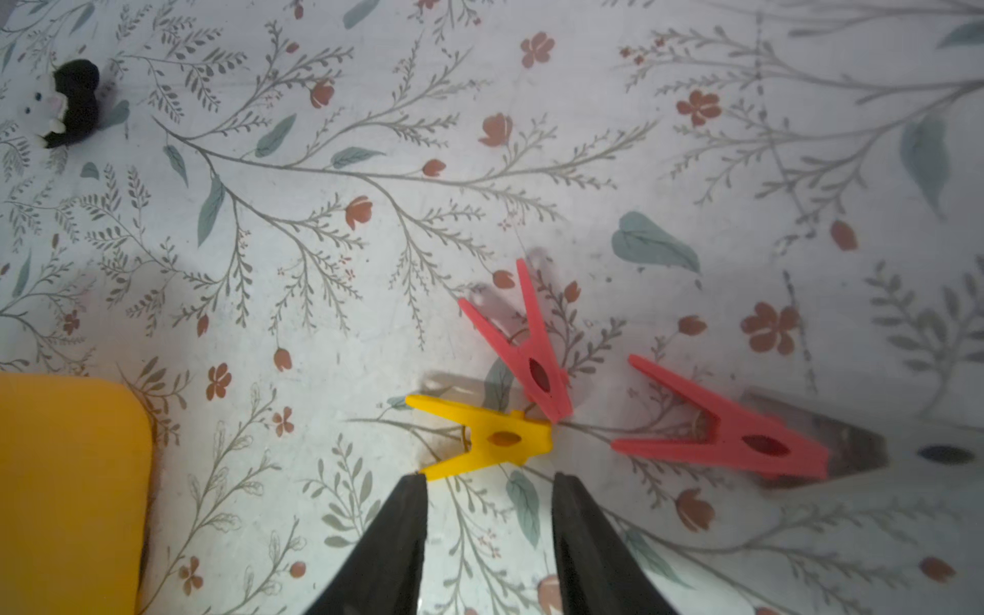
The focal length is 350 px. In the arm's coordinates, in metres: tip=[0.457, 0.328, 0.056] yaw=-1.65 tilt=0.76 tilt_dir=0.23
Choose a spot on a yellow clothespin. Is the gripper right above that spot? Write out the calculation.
Yellow clothespin: pixel (495, 439)
Spot straight below the gripper: (514, 474)
Offset right in the picture: about -0.005 m
Offset up in the picture: about 0.012 m
Picture right, in the arm's axes = (cos(yaw), sin(yaw)) = (cos(-1.65), sin(-1.65)) = (-0.079, -0.997)
Picture up, in the arm's axes = (-sin(yaw), cos(yaw)) = (0.997, -0.079)
Move = offset right * picture right + offset up * picture up = -0.005 * (-0.079, -0.997) + 0.012 * (0.997, -0.079) = (0.012, 0.004) m
Target = tip + move = (0.457, 0.328) + (0.012, 0.004) = (0.469, 0.332) m
Length of the move = sqrt(0.012^2 + 0.004^2) = 0.013 m
Lined up (within 0.02 m)? 0.013 < 0.02, so yes
